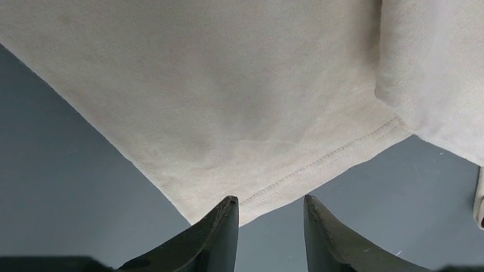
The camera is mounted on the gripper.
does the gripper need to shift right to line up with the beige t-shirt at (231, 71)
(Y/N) N.
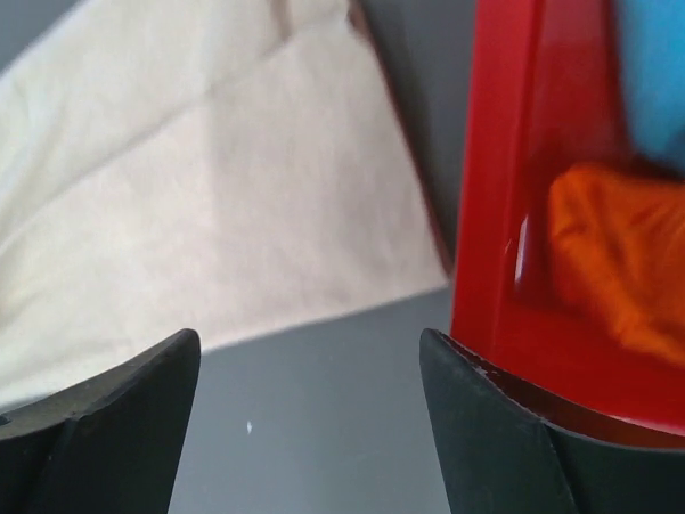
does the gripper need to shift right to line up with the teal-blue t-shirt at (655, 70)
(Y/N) Y.
